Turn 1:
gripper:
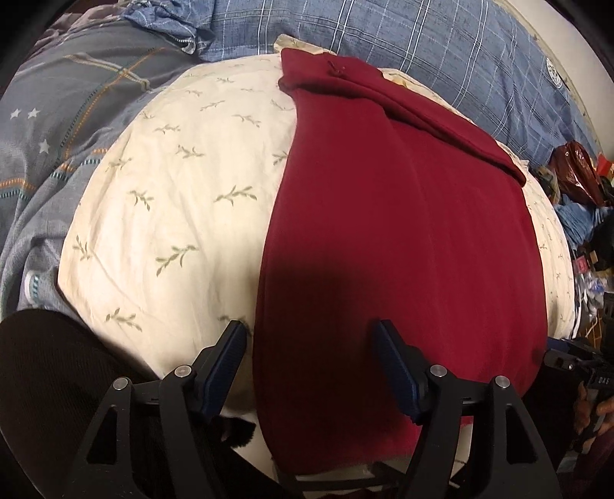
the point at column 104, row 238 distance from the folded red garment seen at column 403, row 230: 7.6 inches
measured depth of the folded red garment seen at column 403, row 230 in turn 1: 5.7 inches
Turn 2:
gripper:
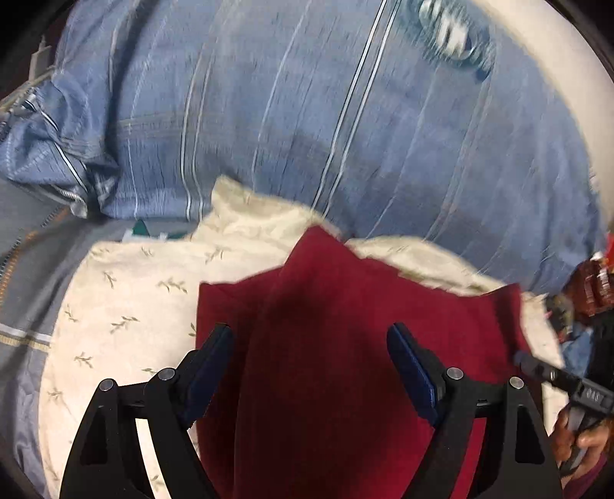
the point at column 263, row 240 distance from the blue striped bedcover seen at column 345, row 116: 6.3 inches
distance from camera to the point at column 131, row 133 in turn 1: 6.0 inches
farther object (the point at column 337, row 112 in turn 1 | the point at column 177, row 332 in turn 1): the point at column 337, row 112 in turn 1
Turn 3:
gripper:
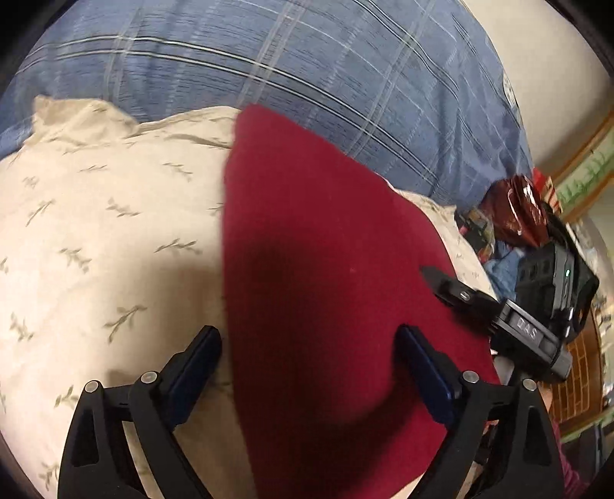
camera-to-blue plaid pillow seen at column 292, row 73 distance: 8.2 inches
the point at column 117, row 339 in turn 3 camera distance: 3.5 inches
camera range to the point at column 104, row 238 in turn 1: 4.3 inches
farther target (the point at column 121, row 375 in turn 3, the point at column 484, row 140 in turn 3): the point at column 484, row 140 in turn 3
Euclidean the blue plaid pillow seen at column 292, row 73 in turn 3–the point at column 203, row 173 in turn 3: 6.4 inches
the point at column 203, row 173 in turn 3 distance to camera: 6.5 inches
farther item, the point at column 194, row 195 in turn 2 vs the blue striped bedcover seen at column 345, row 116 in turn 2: the point at column 194, row 195 in turn 2
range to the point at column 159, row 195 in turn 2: 9.6 inches
